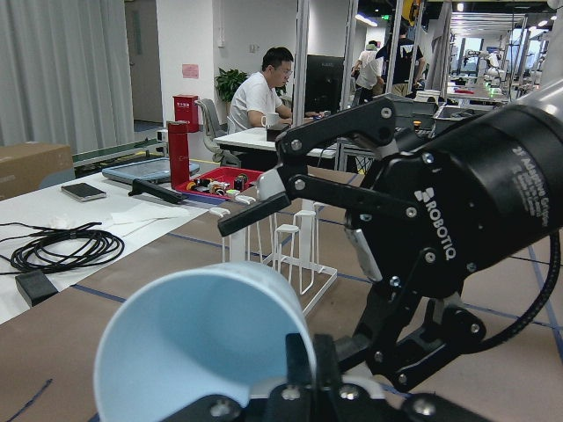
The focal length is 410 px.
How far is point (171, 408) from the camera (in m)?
0.18
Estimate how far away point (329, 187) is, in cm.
19.7
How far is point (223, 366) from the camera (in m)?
0.21
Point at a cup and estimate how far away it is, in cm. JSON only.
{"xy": [202, 331], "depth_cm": 20.6}
